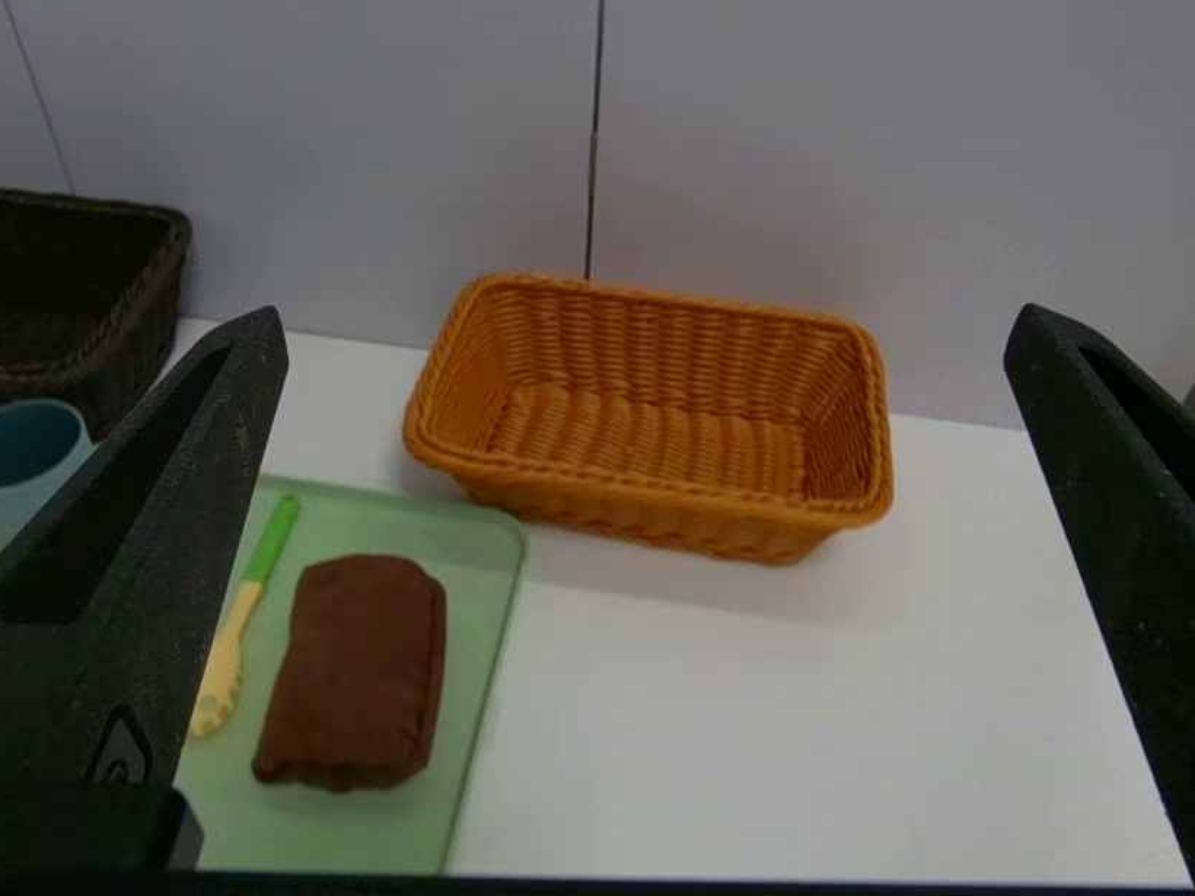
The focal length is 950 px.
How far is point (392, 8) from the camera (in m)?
0.577
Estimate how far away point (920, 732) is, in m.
0.523
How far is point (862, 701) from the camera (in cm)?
53.6
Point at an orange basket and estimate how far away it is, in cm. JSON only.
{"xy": [650, 413], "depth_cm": 69.6}
